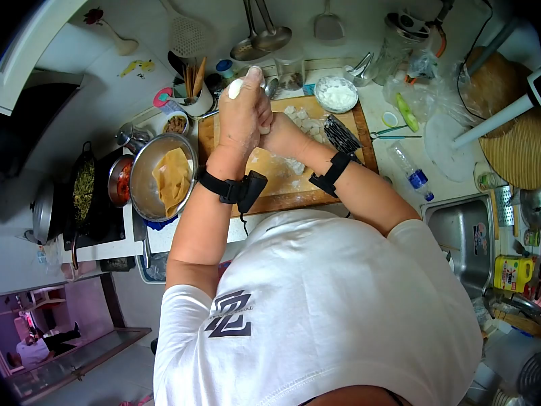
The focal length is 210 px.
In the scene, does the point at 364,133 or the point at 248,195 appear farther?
the point at 364,133

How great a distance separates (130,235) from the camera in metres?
0.72

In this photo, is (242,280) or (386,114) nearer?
(242,280)

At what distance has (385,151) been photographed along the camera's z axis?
24.01 inches

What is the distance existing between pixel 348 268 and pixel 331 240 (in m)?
0.05

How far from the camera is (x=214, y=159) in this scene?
0.924 feet

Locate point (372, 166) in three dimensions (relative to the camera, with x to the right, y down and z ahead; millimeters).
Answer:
(315, -117, 584)

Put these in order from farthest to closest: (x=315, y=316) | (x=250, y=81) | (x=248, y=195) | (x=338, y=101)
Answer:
(x=338, y=101)
(x=248, y=195)
(x=250, y=81)
(x=315, y=316)

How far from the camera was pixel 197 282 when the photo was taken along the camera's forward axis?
0.924 ft

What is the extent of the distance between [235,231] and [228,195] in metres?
0.37

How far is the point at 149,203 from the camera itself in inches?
25.76

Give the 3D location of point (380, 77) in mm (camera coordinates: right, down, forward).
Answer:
(402, -482, 596)

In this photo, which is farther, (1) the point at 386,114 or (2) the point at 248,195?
(1) the point at 386,114

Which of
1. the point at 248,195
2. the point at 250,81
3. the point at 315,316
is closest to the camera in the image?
the point at 315,316

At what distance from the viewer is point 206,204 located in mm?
294

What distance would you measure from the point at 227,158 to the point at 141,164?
0.55 meters

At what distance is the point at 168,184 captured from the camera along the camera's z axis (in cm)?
68.6

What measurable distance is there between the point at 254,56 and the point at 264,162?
36.5cm

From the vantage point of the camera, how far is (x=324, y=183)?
1.176 feet

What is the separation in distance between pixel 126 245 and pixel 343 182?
870mm

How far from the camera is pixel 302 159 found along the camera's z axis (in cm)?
34.2

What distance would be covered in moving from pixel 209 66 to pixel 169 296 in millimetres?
738

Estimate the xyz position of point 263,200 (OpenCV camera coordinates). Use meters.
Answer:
(-0.022, -0.006, 0.631)
